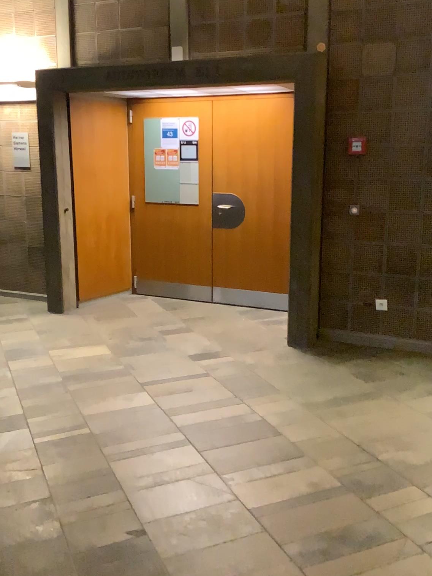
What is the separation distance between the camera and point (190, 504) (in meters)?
2.68

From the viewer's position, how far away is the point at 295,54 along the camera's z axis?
183 inches

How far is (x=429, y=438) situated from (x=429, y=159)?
85.7 inches

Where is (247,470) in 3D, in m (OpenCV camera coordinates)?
(0.15, 0.88, 2.97)

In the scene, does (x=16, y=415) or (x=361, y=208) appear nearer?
(x=16, y=415)

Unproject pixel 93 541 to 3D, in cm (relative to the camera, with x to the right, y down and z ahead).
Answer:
(-48, 99, 242)

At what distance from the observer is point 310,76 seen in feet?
15.1

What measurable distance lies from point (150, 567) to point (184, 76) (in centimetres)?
368

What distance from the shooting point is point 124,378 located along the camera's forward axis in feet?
13.5

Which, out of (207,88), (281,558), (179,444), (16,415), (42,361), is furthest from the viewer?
(207,88)

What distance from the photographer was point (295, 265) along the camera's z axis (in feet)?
15.8

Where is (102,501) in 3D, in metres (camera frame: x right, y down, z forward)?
(-0.50, 0.93, 2.69)

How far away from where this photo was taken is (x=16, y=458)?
3047 mm

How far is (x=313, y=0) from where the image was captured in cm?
458

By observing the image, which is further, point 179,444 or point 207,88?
point 207,88

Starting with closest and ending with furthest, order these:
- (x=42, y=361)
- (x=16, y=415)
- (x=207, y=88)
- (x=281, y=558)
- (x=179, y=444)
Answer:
1. (x=281, y=558)
2. (x=179, y=444)
3. (x=16, y=415)
4. (x=42, y=361)
5. (x=207, y=88)

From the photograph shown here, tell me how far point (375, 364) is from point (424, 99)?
6.51 feet

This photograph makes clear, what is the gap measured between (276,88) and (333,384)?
2.29m

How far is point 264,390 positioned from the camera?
3952 millimetres

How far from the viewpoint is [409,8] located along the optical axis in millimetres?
4312

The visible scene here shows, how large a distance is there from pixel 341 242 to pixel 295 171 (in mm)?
686

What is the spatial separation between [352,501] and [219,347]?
2.23 m

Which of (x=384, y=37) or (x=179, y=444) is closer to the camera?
(x=179, y=444)
